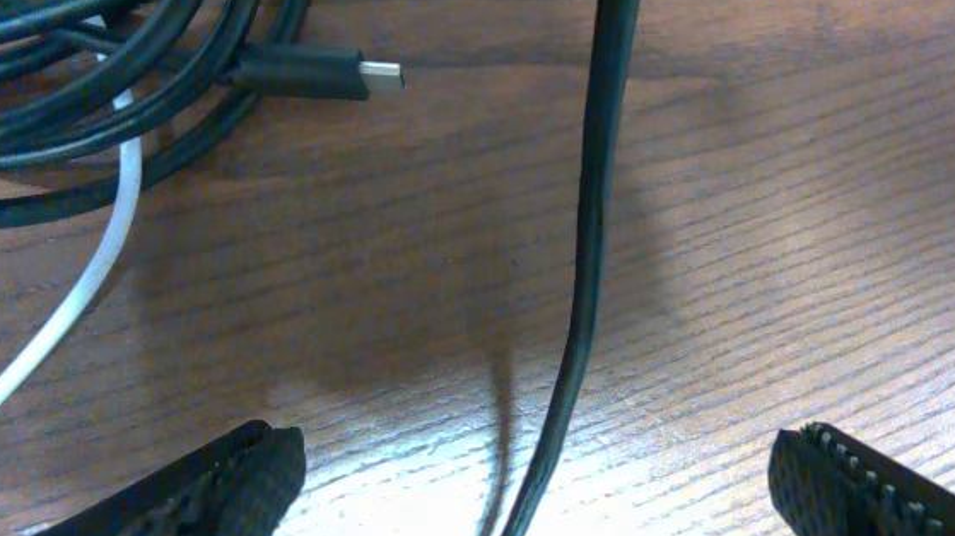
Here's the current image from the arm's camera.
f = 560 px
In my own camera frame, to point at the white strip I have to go up.
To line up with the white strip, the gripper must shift left.
